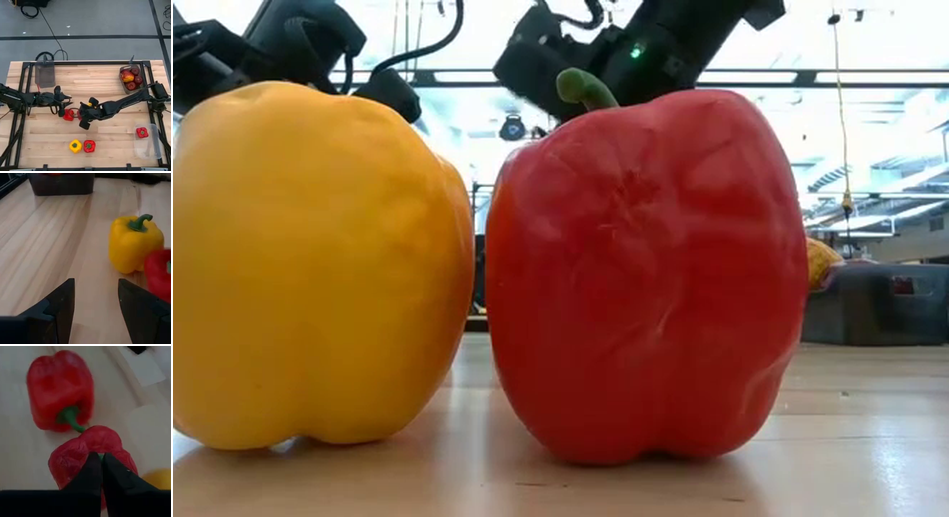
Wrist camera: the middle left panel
- Is the yellow pepper located at (133, 244) left or right of the robot hand?
- Right.
- What is the projected distance from the fingertips to the yellow pepper located at (133, 244) along the approach direction?
- ~9.0 centimeters.
- Report the yellow pepper located at (133, 244)'s offset above or below the gripper's aim line in the gripper's own frame.
- 0.8 centimeters up.
